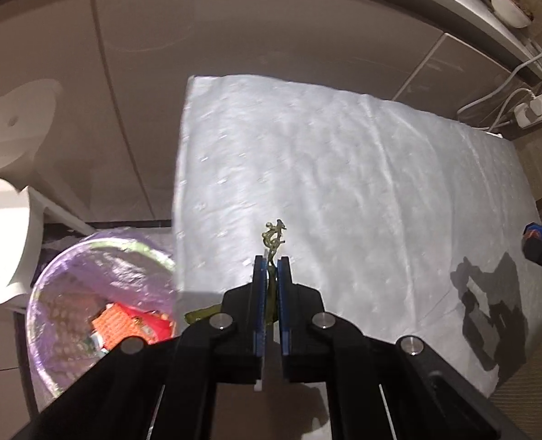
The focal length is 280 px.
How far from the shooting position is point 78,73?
0.27m

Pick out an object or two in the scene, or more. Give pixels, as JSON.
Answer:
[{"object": "green stem scrap", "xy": [271, 238]}]

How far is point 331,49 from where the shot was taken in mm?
314

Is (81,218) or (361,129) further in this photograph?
(81,218)

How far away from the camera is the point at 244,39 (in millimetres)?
285

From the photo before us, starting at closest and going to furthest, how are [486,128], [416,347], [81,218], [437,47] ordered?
1. [416,347]
2. [437,47]
3. [486,128]
4. [81,218]

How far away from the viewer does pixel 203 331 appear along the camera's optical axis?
0.254 ft

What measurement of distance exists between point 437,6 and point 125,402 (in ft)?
1.45

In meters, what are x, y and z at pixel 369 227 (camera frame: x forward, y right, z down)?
(0.239, 0.087, 0.007)

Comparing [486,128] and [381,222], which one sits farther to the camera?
[486,128]

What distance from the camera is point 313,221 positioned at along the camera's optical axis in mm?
229

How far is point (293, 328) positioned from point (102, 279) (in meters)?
0.35

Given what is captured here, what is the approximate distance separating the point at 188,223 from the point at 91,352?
1.275 ft

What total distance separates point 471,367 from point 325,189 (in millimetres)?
254

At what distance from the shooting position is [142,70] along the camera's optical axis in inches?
11.76

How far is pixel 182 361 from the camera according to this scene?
2.60 inches

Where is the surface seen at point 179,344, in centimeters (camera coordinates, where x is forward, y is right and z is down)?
(7.2, -2.6, 3.6)

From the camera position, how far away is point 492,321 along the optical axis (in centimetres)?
23.9
